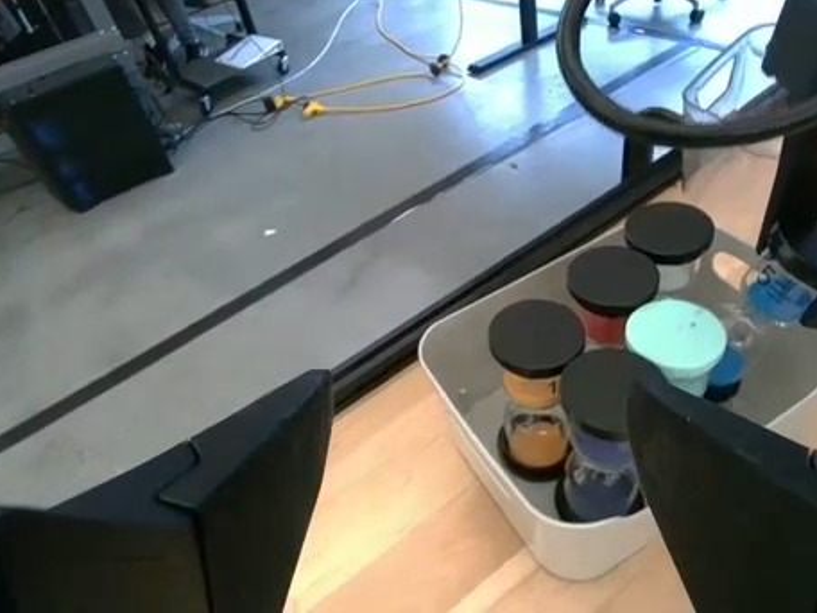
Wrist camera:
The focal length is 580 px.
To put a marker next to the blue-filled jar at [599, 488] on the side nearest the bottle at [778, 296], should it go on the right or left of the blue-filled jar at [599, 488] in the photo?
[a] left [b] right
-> [b]
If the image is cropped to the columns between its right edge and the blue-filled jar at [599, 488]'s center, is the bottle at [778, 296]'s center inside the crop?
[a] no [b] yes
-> [b]
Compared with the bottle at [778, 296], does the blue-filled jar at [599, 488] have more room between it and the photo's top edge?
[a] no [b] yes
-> [b]
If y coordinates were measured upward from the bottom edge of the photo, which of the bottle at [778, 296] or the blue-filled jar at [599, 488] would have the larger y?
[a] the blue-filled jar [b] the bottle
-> [b]
